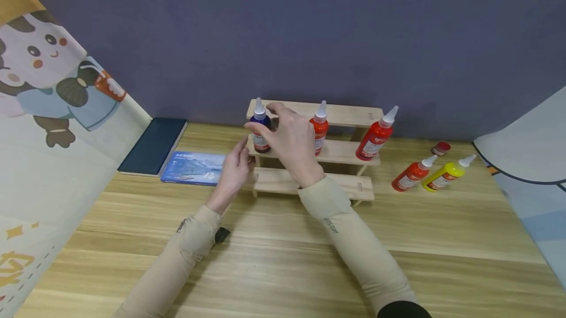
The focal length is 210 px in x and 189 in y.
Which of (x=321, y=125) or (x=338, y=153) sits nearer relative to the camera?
(x=321, y=125)

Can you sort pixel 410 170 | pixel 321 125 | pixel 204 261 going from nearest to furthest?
pixel 321 125 → pixel 204 261 → pixel 410 170

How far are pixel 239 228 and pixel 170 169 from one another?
24.7cm

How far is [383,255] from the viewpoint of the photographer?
11.95 inches

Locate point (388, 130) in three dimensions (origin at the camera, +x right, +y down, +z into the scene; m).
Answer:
(0.194, -0.058, 0.373)

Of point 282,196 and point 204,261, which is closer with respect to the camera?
point 204,261

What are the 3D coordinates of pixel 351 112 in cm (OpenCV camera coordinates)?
(15.9, -11.7, 46.1)

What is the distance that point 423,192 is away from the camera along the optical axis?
1.715ft

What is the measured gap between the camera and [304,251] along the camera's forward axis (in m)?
0.431

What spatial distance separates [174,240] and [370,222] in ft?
1.320

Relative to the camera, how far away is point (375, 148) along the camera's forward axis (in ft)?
1.334

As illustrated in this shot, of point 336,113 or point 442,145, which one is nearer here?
point 336,113

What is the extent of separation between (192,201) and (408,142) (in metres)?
0.639

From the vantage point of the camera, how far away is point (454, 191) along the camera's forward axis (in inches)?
20.52

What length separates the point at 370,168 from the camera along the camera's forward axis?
56.0 cm

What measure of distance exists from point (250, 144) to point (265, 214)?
0.608ft

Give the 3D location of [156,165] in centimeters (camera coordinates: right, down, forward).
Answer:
(-32.0, 1.9, 53.3)

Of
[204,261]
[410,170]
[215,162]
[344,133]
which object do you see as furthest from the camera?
[344,133]

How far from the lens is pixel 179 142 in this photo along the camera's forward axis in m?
0.606

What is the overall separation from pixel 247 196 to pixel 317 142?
0.758 feet

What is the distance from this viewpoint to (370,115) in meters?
0.452

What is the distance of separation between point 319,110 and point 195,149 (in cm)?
38.8

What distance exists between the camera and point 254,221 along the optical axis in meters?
0.471
